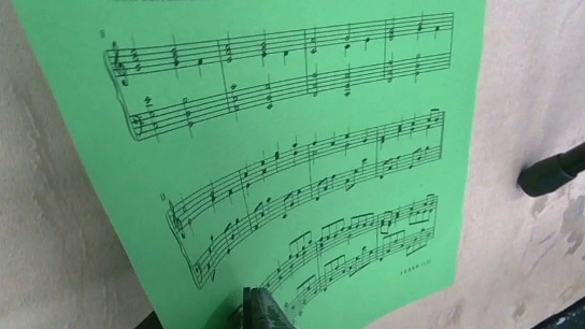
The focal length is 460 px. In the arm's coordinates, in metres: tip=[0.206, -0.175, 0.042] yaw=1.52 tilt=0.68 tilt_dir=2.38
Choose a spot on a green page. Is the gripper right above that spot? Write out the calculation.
Green page: pixel (262, 77)
Where the gripper would land: (221, 297)
Error right in the image ~ 0.027 m
Error up in the image ~ 0.066 m
Image right, in the arm's axes = (cos(yaw), sin(yaw)) = (cos(1.52), sin(1.52)) = (0.051, 0.999)
Image up, in the arm's axes = (-sin(yaw), cos(yaw)) = (-0.999, 0.051)
Move = error right * image right + error up * image up = 0.027 * (0.051, 0.999) + 0.066 * (-0.999, 0.051) = (-0.065, 0.030) m
Goal = tip + move = (0.206, -0.175) + (-0.065, 0.030) = (0.141, -0.145) m
Length of the move = sqrt((-0.065)**2 + 0.030**2) = 0.072 m
Lined up (within 0.02 m)? 0.072 >= 0.02, so no
